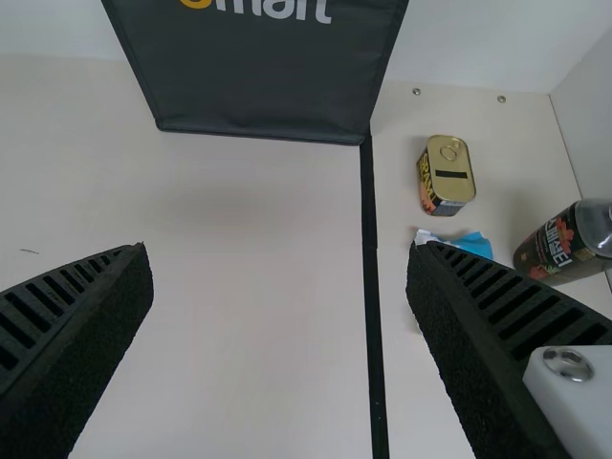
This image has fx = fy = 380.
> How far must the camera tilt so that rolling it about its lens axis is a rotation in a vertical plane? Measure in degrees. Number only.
65
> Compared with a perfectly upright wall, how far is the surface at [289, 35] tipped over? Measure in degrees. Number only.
0
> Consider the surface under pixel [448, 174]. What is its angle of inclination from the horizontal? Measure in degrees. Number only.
2
